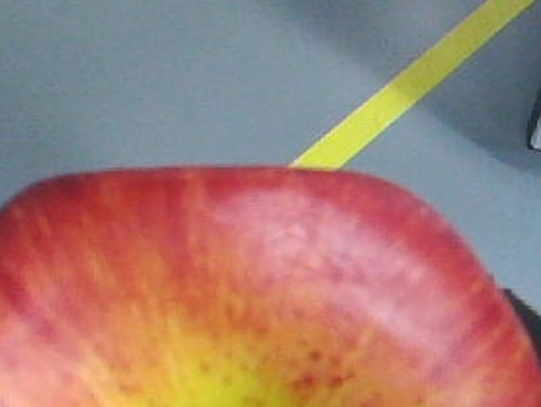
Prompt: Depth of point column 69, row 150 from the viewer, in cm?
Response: About 139.2 centimeters from the camera.

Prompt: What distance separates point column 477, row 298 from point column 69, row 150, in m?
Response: Roughly 1.337 meters.

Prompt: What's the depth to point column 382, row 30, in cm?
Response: Estimated at 153.5 centimeters.

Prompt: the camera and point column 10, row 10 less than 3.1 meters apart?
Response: Yes

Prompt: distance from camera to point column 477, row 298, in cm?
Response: I'd say 9.6 centimeters.

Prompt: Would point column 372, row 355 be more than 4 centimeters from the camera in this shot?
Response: Yes

